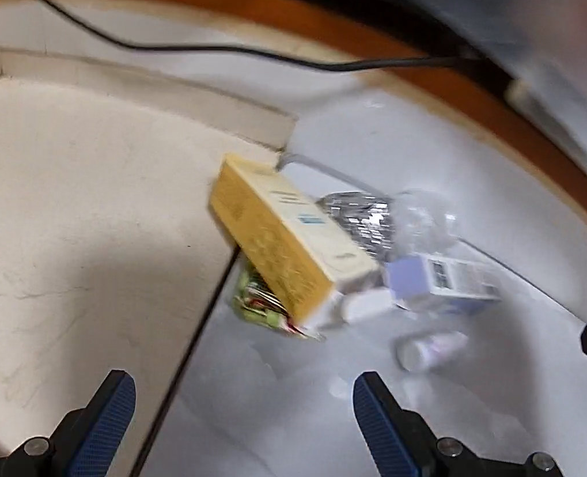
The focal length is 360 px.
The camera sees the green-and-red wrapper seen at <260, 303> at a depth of 9.8 inches.
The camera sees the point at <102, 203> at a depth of 10.7 inches.
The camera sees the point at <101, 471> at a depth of 2.8 inches.
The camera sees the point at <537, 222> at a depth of 12.6 inches.
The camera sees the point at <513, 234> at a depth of 13.5 inches.
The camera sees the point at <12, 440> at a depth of 5.9 inches.
